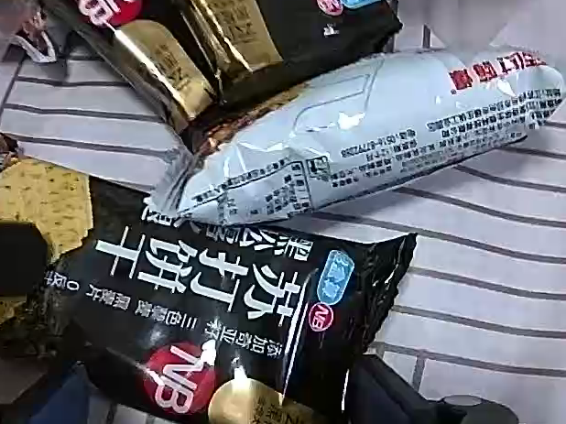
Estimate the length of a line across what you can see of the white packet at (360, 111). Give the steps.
Actual size ≈ 3.0 cm
Opposite edges: (344, 67), (390, 190)
Size in the image = sqrt((390 - 344)^2 + (190 - 67)^2) = 131 px
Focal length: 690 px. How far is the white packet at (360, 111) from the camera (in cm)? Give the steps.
Distance from the camera = focal length * actual size / size in the image = 690 * 3.0 / 131 = 15.8 cm
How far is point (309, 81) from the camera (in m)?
0.148
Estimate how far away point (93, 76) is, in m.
0.198
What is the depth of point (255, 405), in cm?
14.6
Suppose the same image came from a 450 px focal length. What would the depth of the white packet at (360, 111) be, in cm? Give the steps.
Distance from the camera = focal length * actual size / size in the image = 450 * 3.0 / 131 = 10.3 cm
